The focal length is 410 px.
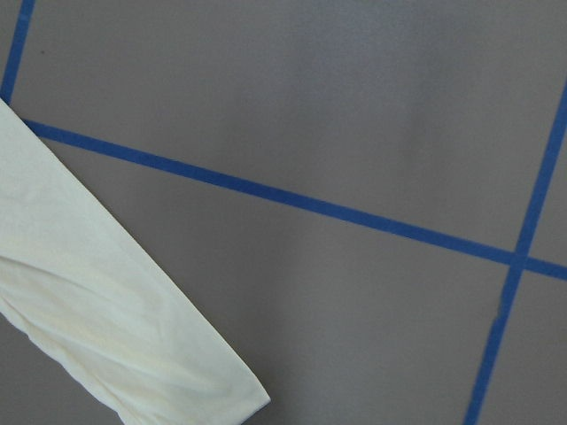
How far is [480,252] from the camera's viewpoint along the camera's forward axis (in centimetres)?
29.8

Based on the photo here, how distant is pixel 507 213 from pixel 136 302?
0.280 m

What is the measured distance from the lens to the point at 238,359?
30.7cm

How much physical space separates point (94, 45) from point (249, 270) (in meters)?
0.205

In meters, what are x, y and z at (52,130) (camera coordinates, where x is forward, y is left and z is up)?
(0.310, 0.176, 0.061)

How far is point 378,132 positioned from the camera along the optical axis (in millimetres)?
298

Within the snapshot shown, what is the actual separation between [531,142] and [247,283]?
0.230 meters

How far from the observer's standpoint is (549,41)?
0.290m

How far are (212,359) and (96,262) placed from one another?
0.114 meters

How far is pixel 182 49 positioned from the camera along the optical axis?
30.3 centimetres

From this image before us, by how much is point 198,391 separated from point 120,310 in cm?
8.4

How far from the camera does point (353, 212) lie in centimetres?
30.1

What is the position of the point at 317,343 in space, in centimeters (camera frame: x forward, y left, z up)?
(30.6, -2.5, -9.9)

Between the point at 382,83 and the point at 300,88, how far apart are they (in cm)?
5.9

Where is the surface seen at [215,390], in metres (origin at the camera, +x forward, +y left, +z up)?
(0.307, 0.052, -0.134)

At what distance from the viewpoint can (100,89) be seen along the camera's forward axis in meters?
0.307

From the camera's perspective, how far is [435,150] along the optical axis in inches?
11.68

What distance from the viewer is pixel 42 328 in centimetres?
31.5
